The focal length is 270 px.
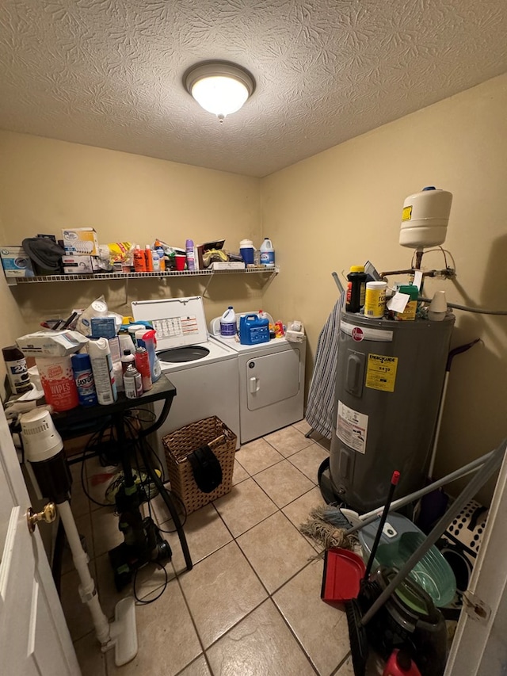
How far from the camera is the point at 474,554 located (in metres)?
1.17

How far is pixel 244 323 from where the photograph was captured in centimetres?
209

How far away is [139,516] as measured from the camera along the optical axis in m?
1.24

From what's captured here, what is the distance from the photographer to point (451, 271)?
1.40 meters

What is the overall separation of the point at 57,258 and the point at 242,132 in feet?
4.49

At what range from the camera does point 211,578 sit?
1259 mm

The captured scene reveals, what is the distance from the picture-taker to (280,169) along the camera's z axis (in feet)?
7.68

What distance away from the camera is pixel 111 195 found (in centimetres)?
194

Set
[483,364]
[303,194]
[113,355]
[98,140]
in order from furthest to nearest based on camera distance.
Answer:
1. [303,194]
2. [98,140]
3. [483,364]
4. [113,355]

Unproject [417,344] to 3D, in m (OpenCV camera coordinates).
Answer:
(0.72, 0.03, 1.18)

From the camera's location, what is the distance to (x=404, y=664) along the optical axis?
0.86 metres

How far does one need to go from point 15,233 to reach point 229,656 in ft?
7.96

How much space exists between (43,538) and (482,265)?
2.40 m

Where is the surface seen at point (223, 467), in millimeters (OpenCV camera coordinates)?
(-180, 783, 1632)

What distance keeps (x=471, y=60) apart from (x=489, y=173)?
45 centimetres

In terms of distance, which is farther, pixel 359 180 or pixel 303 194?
pixel 303 194

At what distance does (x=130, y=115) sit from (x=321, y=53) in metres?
1.02

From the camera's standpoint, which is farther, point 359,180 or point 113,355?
point 359,180

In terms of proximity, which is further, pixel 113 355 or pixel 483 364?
pixel 483 364

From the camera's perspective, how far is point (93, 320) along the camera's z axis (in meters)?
1.06

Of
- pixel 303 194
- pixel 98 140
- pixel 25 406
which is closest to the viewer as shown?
pixel 25 406

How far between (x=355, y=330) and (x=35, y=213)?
2074mm

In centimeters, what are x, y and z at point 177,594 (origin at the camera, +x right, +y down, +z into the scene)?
(-34, 115, 120)
